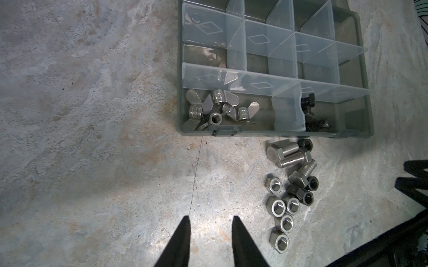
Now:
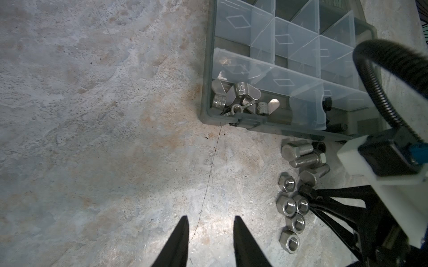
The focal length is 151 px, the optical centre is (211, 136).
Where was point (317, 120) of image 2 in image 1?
[297, 121]
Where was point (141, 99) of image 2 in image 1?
[117, 118]
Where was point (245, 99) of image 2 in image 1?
[224, 105]
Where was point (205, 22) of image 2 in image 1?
[177, 29]
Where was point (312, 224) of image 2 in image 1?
[303, 221]
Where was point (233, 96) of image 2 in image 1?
[211, 104]
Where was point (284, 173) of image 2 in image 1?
[270, 175]
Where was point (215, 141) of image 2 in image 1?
[197, 151]
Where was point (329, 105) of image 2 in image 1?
[312, 101]
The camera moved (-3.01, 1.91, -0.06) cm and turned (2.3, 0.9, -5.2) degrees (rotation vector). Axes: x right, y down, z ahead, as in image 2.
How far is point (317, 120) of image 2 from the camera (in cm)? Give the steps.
In image 1: (297, 121)
Lens distortion: small
With the camera's turn undone = (297, 121) rotated by (-2.3, -0.9, 5.2) degrees = (294, 135)
Parallax in x = 294 - 317 = -23 px
Pixels from centre = 294 - 211 = 83 px
Depth = (focal length * move right - pixels from centre * move ahead) / parallax = (151 * (-3.01) - 83 * (-0.06)) / (-23) = (-454.51 - (-4.98)) / (-23) = -449.53 / (-23) = 19.5 cm
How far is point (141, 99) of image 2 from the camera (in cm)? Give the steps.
In image 1: (117, 118)
Lens distortion: small
With the camera's turn undone = (117, 118) rotated by (-2.3, -0.9, 5.2) degrees = (116, 115)
Parallax in x = 116 - 141 = -25 px
Pixels from centre = 116 - 211 = -95 px
Depth = (focal length * move right - pixels from centre * move ahead) / parallax = (151 * (-3.01) - (-95) * (-0.06)) / (-25) = (-454.51 - 5.7) / (-25) = -460.21 / (-25) = 18.4 cm
